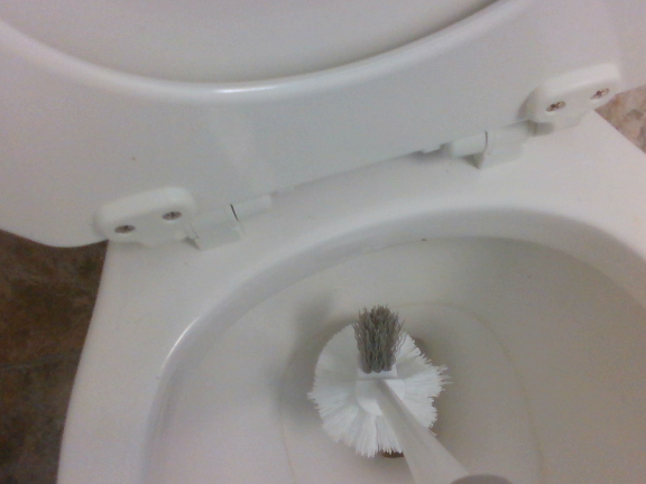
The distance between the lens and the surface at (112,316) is 295 mm.
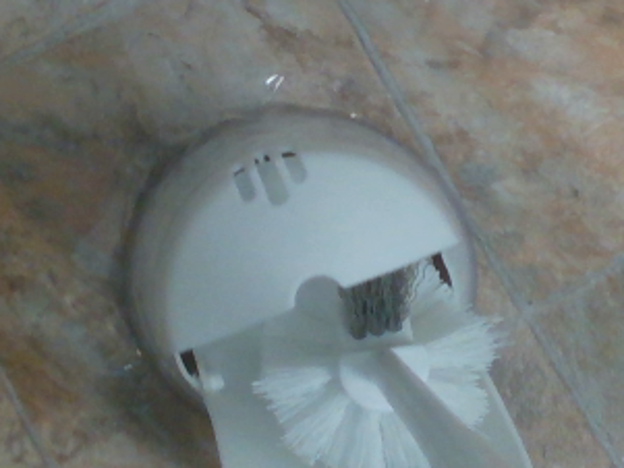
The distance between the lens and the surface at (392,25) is 521 mm.
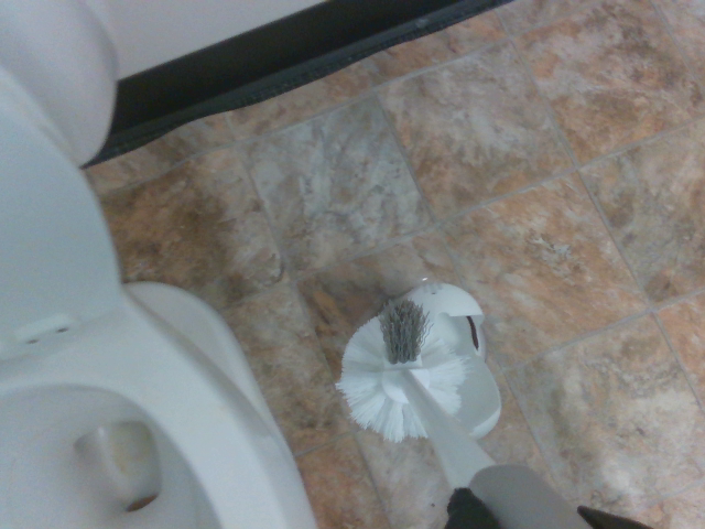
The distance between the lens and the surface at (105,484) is 698 mm.
